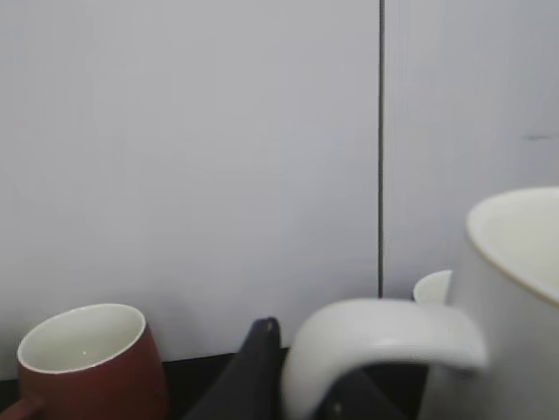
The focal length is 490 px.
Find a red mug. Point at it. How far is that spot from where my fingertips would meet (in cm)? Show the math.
Where the fingertips would meet: at (288, 353), depth ≈ 12.0 cm
Red mug: at (83, 387), depth ≈ 28.7 cm
Forward = object depth − fingertip depth = 28.7 − 12.0 = 16.7 cm
Right of the fingertips ≈ -11.6 cm
Down from the fingertips ≈ 6.3 cm
Total distance = √(forward² + right² + down²) = √(16.7² + (-11.6)² + 6.3²) = 21.3 cm
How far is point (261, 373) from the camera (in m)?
0.090
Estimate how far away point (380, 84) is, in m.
0.384
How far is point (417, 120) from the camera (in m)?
0.399
